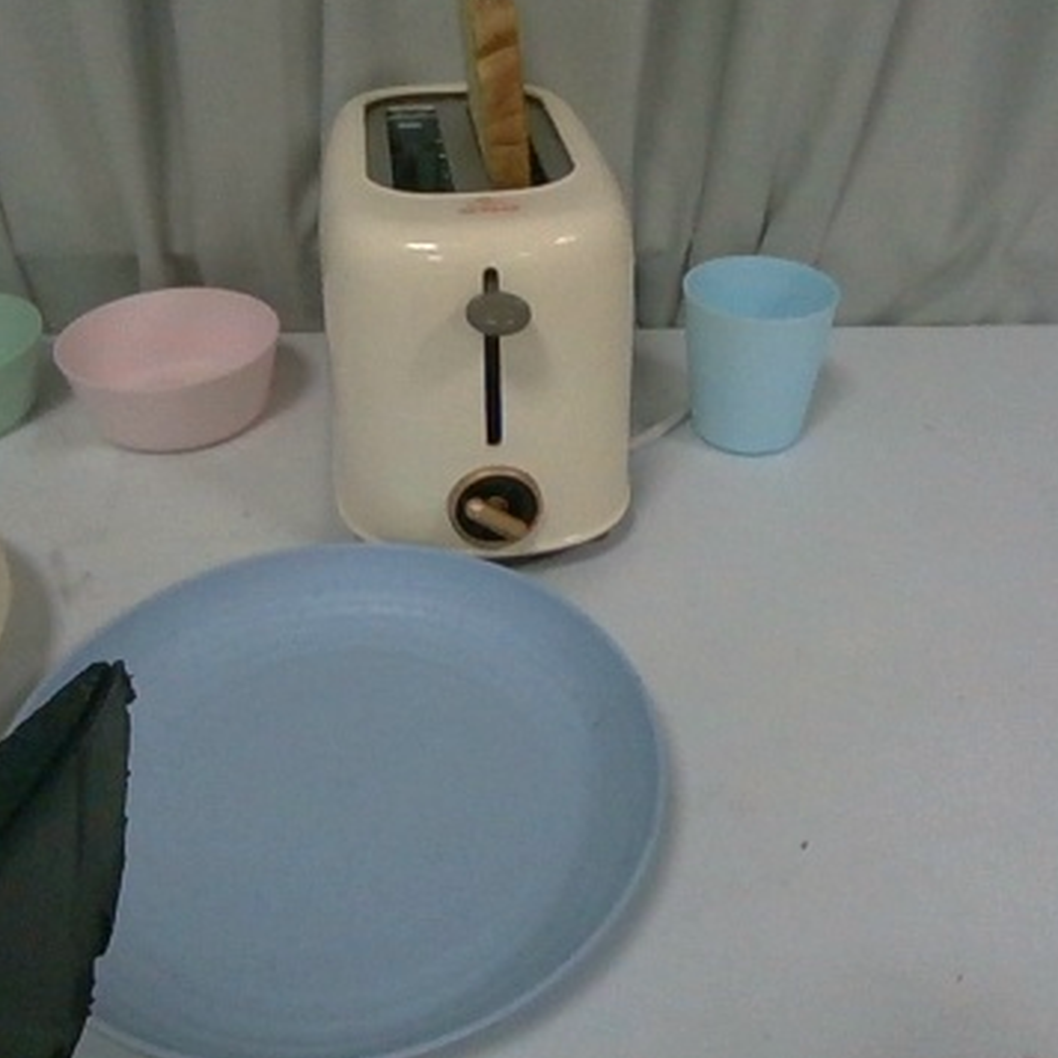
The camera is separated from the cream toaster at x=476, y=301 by 45.4 cm.
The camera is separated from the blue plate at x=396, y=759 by 43.3 cm.
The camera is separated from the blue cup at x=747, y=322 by 57.5 cm.
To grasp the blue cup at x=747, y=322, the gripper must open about 6.7 cm.
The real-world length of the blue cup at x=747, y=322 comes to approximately 10.5 cm.
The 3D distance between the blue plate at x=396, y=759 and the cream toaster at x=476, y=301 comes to 17.3 cm.
